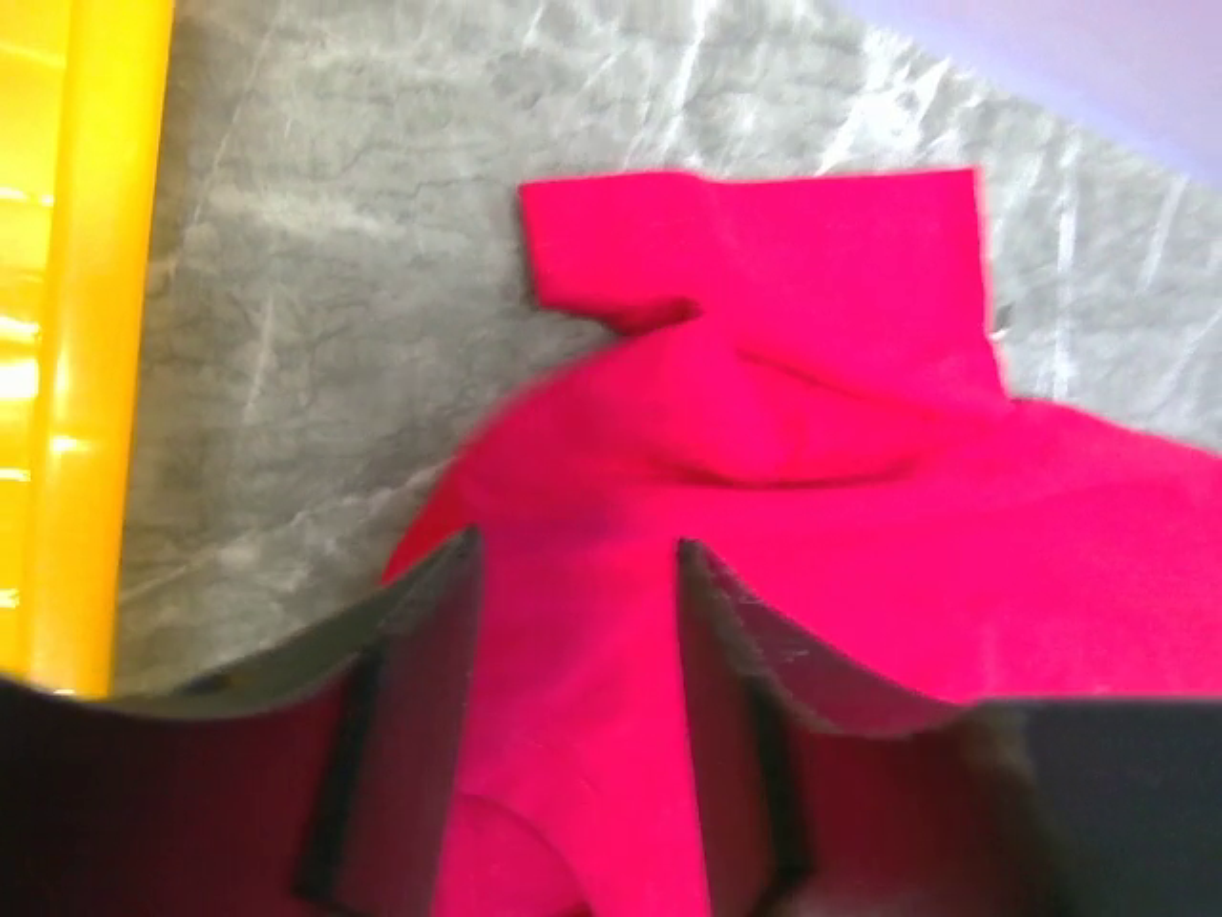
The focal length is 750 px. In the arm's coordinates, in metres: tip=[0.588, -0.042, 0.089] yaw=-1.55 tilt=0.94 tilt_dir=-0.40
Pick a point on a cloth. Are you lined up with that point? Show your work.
Cloth: pixel (799, 409)
Going straight down, the gripper lands at: (489, 521)
Gap right in the image ~ 0.104 m
Gap up in the image ~ 0.031 m
Image right, in the arm's axes = (cos(yaw), sin(yaw)) = (cos(-1.55), sin(-1.55)) = (0.021, -1.000)
Image up, in the arm's axes = (-sin(yaw), cos(yaw)) = (1.000, 0.021)
Move = gap right * image right + gap up * image up = 0.104 * (0.021, -1.000) + 0.031 * (1.000, 0.021) = (0.033, -0.103) m
Target = tip + move = (0.588, -0.042) + (0.033, -0.103) = (0.621, -0.145) m
Distance to move = sqrt(0.033**2 + (-0.103)**2) = 0.108 m
Lined up (within 0.02 m)? 0.108 >= 0.02, so no
